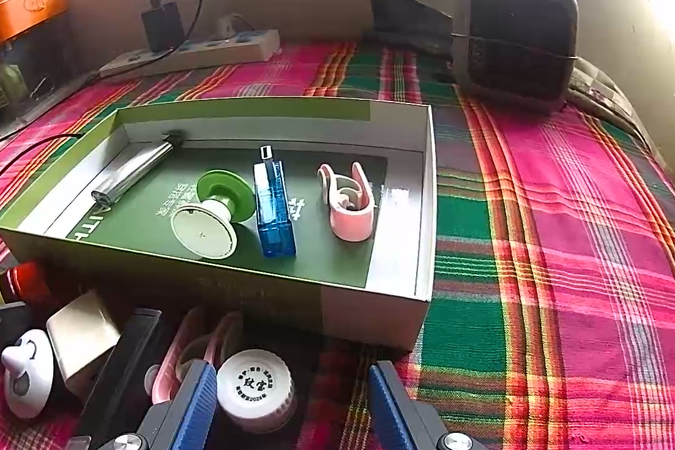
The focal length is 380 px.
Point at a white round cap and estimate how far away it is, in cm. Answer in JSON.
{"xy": [256, 389], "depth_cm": 12.2}
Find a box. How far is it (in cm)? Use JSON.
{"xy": [369, 303], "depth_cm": 12.6}
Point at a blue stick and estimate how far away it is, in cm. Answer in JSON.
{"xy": [273, 207], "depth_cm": 17.2}
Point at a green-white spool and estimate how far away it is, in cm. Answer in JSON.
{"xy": [212, 220], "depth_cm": 16.4}
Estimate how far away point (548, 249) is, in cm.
16.8
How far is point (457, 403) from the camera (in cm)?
12.6
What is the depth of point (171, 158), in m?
0.257
